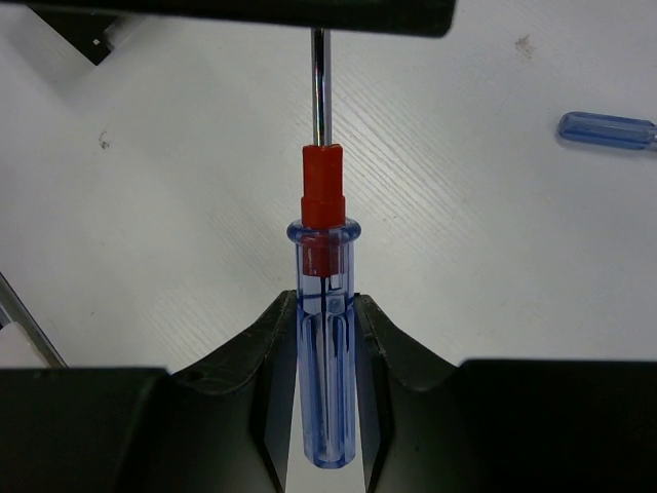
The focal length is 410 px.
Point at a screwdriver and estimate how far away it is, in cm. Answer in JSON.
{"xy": [619, 133], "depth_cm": 28.2}
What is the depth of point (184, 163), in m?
0.334
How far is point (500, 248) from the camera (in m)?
0.292
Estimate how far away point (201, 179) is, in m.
0.330
